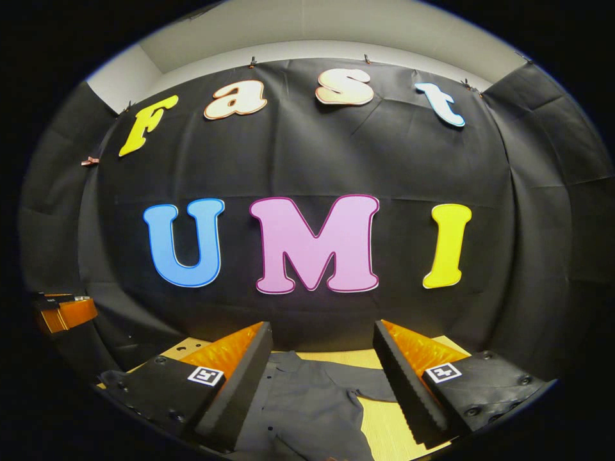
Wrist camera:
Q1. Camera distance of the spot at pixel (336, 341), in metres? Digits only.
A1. 0.60

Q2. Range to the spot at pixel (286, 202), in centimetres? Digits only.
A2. 55

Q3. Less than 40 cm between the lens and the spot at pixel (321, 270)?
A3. no

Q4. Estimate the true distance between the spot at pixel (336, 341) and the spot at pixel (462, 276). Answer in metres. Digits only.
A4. 0.53

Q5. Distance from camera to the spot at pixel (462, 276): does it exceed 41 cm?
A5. yes

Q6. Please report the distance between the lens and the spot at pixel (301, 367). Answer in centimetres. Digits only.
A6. 48

